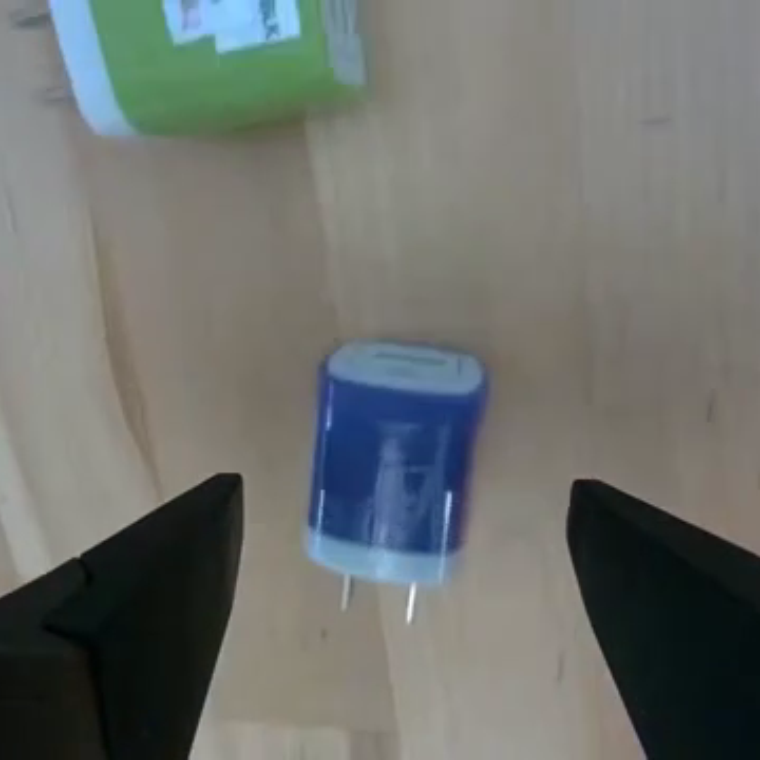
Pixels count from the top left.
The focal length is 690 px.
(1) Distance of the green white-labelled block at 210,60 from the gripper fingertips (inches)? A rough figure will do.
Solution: 3 inches
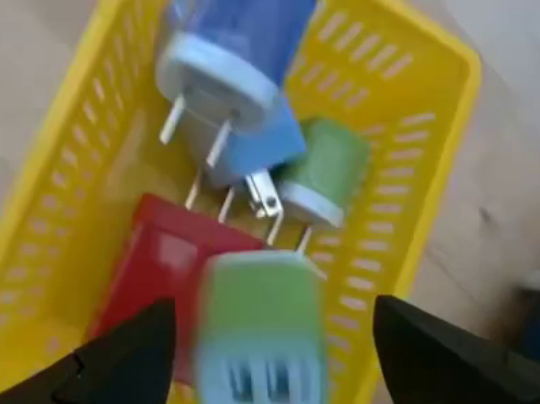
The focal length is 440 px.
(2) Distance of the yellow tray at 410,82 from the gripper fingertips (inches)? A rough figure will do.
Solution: 4 inches
